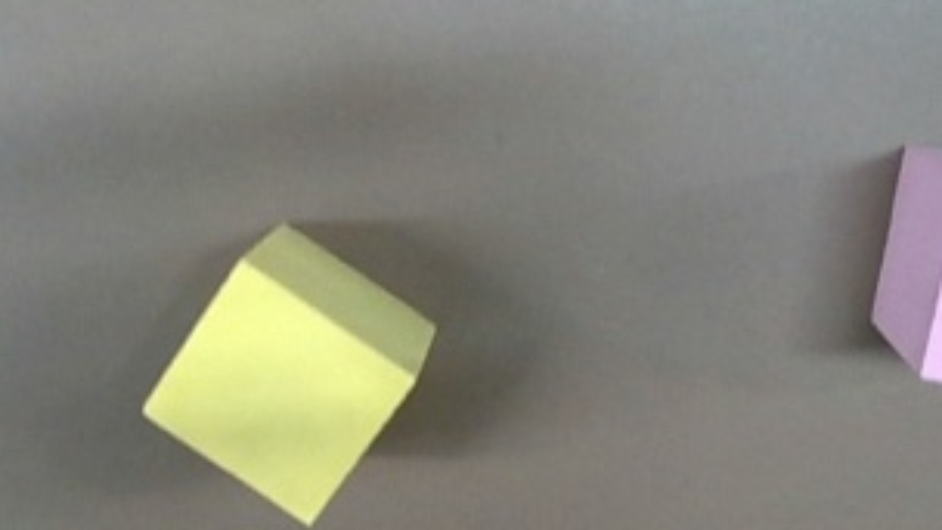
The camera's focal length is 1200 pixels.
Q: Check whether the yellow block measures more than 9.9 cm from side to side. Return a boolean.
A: False
